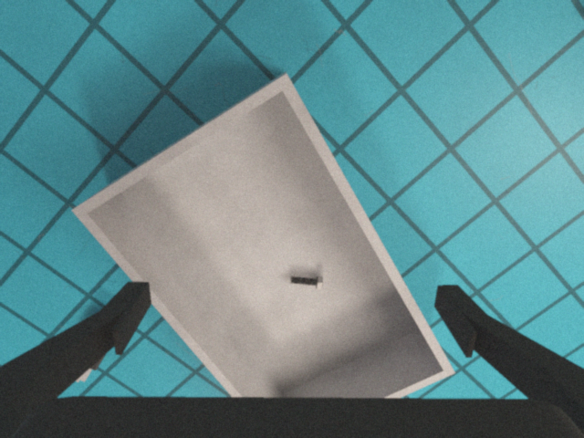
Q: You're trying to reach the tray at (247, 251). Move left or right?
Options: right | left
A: left
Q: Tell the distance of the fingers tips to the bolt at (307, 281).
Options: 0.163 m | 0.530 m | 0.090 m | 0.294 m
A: 0.090 m
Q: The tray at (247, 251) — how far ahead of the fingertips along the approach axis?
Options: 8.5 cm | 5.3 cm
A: 8.5 cm
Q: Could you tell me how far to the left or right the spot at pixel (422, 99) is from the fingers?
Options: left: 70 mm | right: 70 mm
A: right: 70 mm
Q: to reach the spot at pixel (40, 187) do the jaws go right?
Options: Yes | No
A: No
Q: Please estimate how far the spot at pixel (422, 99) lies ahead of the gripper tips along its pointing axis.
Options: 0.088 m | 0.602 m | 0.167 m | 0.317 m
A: 0.088 m
